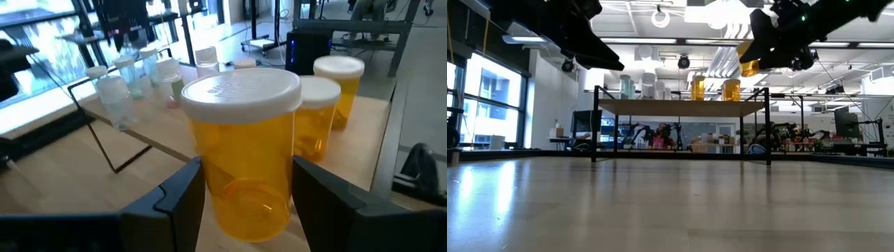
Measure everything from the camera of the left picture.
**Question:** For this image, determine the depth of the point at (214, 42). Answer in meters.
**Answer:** Approximately 4.145 metres.

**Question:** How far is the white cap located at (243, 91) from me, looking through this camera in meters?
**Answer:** Approximately 0.083 metres.

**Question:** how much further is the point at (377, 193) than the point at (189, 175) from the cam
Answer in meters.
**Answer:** Approximately 0.085 metres.

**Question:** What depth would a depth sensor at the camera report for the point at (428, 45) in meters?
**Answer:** Approximately 3.066 metres.

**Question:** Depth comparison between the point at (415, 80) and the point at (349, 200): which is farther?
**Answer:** The point at (415, 80).

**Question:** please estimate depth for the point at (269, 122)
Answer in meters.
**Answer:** Approximately 0.078 metres.

